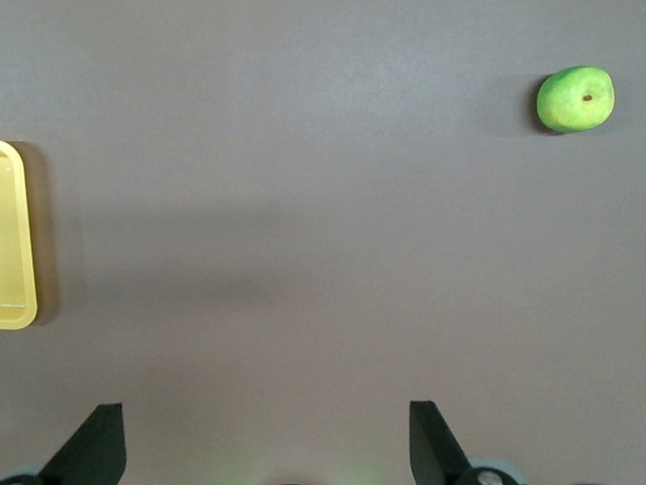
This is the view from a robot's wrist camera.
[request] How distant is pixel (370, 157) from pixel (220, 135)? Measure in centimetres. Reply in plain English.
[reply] In the real scene, pixel (220, 135) and pixel (370, 157) are separated by 20.3 centimetres, point to point.
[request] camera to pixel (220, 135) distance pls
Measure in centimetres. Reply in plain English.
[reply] The camera's distance to pixel (220, 135) comes out to 64.0 centimetres.
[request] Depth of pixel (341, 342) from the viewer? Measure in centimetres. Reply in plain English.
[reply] Pixel (341, 342) is at a depth of 70.6 centimetres.
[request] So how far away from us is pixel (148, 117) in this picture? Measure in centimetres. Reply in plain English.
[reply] The camera sees pixel (148, 117) at a depth of 63.2 centimetres.
